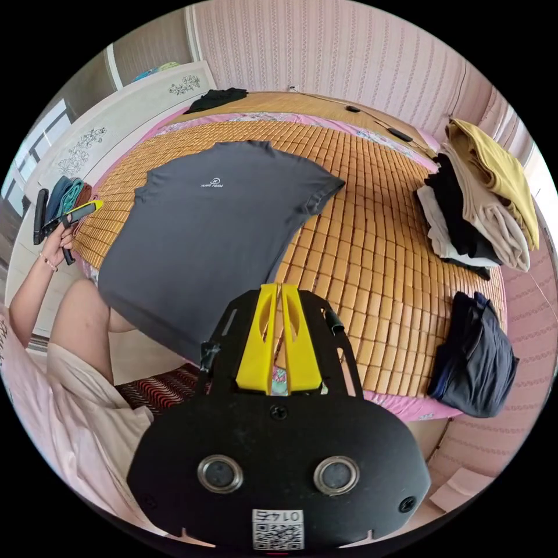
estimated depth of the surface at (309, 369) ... 6 centimeters
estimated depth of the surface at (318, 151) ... 39 centimeters
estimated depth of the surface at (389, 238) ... 28 centimeters
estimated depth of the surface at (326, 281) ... 25 centimeters
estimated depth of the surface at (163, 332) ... 24 centimeters
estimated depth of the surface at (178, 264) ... 27 centimeters
